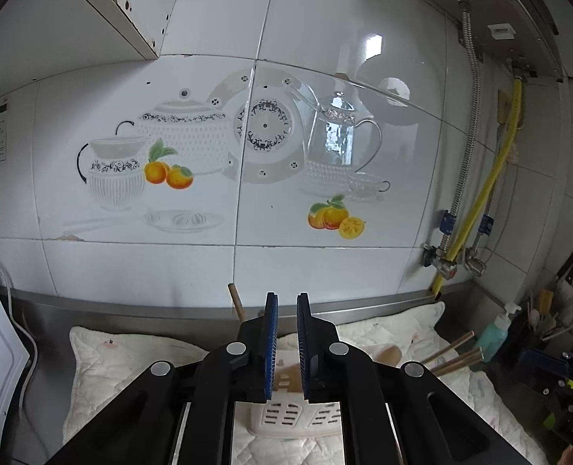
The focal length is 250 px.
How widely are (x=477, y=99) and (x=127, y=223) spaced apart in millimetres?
590

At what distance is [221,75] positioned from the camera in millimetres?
248

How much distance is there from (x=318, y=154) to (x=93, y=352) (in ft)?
1.600

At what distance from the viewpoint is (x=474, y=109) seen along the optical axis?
295 mm

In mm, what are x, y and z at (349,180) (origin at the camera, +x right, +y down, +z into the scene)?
(92, -77, 347)

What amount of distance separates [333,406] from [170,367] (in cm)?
24.7

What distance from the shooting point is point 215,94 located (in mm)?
257

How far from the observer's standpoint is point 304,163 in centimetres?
32.0

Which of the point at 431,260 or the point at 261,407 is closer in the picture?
the point at 261,407

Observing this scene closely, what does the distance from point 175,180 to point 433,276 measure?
0.554 m

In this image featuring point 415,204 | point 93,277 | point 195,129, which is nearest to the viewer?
point 195,129

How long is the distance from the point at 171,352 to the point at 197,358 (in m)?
0.043

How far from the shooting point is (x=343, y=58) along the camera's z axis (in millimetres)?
274

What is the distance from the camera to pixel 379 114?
0.319 meters

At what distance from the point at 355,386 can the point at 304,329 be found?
3.4cm

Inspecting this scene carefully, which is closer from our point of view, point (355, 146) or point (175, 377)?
point (175, 377)

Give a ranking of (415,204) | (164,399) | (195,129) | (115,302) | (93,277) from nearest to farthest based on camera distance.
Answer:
(164,399)
(195,129)
(93,277)
(115,302)
(415,204)

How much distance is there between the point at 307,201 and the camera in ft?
1.126

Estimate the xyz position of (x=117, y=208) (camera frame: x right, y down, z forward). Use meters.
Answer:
(-0.226, -0.033, 0.272)

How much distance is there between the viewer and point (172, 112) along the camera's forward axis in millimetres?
250

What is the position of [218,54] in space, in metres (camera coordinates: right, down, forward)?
(-0.083, -0.219, 0.236)

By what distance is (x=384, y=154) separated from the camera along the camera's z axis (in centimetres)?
34.5

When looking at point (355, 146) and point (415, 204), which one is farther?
point (415, 204)
